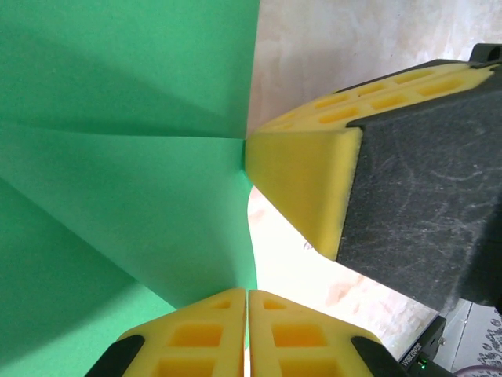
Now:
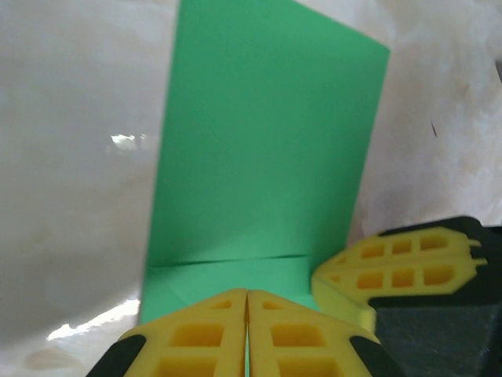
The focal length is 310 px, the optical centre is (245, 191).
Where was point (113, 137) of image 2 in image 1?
out of view
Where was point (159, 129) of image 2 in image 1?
out of view
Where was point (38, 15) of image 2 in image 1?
out of view
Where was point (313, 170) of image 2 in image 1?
out of view
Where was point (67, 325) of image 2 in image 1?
out of view
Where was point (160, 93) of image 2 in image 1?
out of view
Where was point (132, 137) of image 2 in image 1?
out of view
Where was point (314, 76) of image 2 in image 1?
out of view
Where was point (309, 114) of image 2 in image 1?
out of view
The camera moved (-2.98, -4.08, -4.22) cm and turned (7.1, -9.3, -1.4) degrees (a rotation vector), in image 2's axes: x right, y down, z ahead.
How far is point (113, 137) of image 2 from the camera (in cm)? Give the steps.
In image 1: out of view, so can't triangulate
Estimated depth ≈ 8.8 cm
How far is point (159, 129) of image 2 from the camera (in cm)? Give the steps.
In image 1: out of view, so can't triangulate
Estimated depth ≈ 9.4 cm
